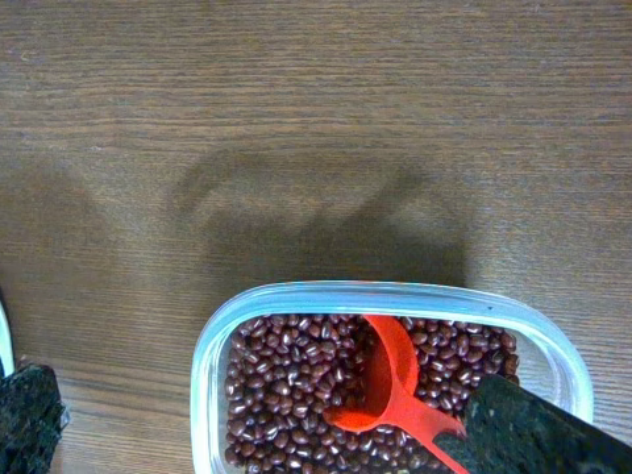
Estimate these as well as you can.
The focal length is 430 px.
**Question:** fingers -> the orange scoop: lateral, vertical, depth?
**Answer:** Go 0.053 m right, 0.072 m down and 0.065 m forward.

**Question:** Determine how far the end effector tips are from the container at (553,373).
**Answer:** Estimated at 0.138 m.

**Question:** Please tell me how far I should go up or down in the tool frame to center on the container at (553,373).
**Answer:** The gripper's vertical error to the container at (553,373), expressed in its own frame, is 0.050 m down.

